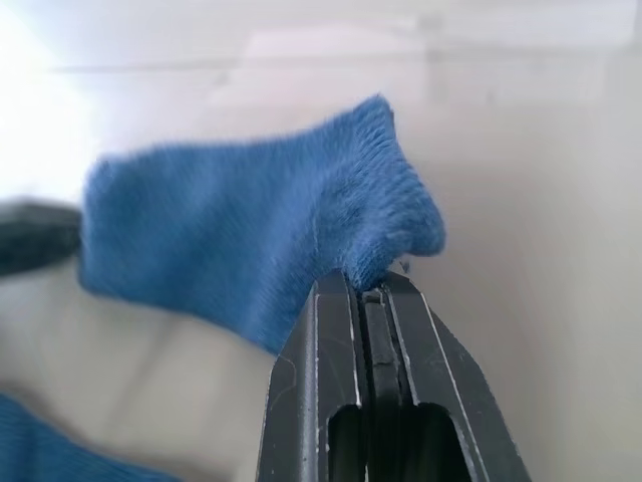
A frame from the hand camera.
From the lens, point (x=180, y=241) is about 5.3 in away.
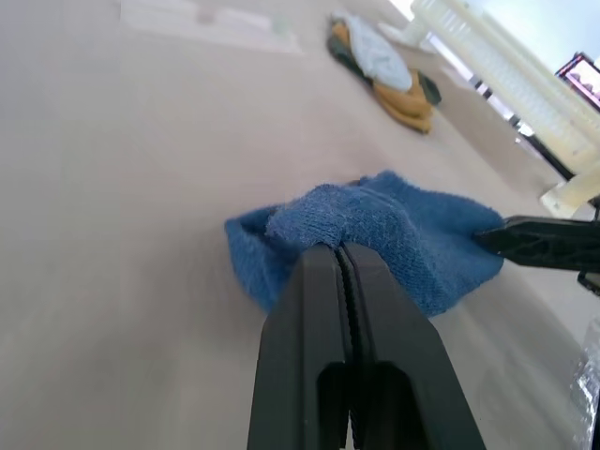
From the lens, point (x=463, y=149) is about 17.6 in away.
